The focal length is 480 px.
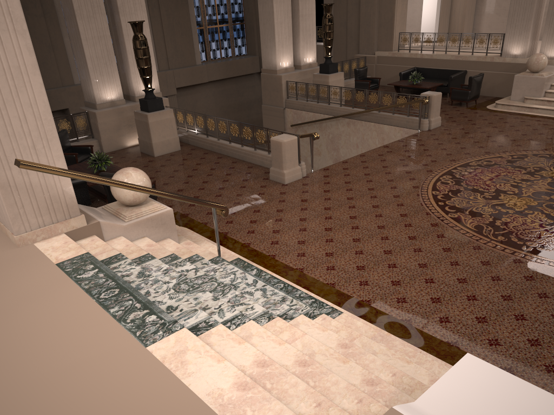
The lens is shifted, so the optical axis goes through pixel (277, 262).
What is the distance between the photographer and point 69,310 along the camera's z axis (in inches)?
153

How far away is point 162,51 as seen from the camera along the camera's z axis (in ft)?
61.9

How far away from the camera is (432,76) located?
15599 mm

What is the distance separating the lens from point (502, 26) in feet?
62.3

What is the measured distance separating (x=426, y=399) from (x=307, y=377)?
828 millimetres

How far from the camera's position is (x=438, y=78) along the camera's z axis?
50.8ft

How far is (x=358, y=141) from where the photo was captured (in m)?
13.2

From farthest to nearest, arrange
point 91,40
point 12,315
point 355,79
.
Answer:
point 355,79 > point 91,40 > point 12,315

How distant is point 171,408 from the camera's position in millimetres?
2892

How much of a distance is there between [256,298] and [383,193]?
4.30 metres

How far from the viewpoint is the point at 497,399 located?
9.86 ft

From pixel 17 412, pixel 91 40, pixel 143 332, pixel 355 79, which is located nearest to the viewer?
pixel 17 412

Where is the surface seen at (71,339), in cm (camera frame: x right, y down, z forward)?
(-153, 58, 355)

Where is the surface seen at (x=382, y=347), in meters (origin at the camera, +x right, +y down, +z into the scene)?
(0.95, 0.76, 4.28)

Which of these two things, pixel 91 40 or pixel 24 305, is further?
pixel 91 40

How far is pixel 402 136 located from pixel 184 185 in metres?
5.97

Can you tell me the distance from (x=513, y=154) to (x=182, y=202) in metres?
6.68

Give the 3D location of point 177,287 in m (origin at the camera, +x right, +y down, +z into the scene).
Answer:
(-0.96, 0.25, 4.60)

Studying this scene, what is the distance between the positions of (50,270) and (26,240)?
0.75 m

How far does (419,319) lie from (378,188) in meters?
3.91

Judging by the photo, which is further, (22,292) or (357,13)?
(357,13)

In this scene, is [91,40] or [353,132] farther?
[353,132]

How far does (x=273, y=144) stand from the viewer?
879 centimetres
